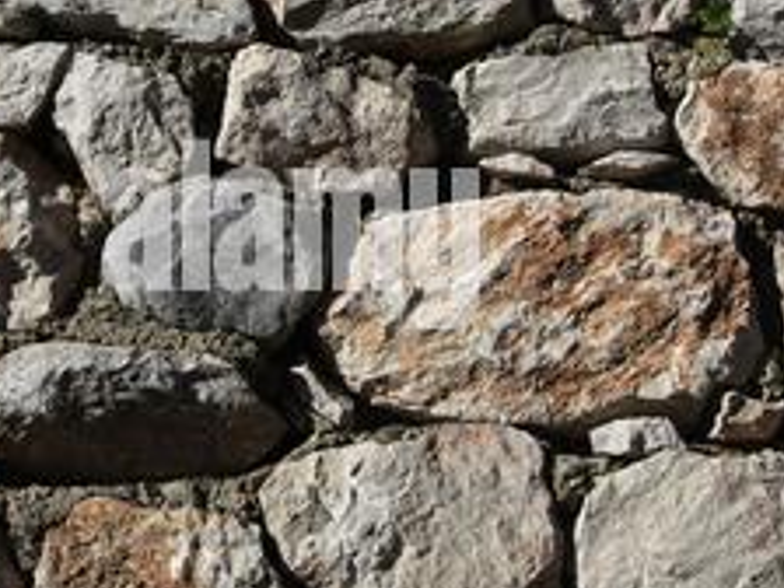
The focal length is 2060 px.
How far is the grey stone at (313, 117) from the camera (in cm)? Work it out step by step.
Edge pixels: (222, 106), (437, 129)
Real size ≈ 21.8 cm
Size in the image = √((437 - 222)² + (129 - 106)²) = 216 px
Depth = focal length × real size / size in the image = 2060 × 21.8 / 216 = 207.9 cm
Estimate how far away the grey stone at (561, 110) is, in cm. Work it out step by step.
Edge pixels: (464, 118), (658, 96)
Real size ≈ 19.6 cm
Size in the image = √((658 - 464)² + (118 - 96)²) = 195 px
Depth = focal length × real size / size in the image = 2060 × 19.6 / 195 = 207.1 cm
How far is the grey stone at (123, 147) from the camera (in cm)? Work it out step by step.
Edge pixels: (76, 52), (164, 184)
Real size ≈ 16.1 cm
Size in the image = √((164 - 76)² + (184 - 52)²) = 159 px
Depth = focal length × real size / size in the image = 2060 × 16.1 / 159 = 208.6 cm
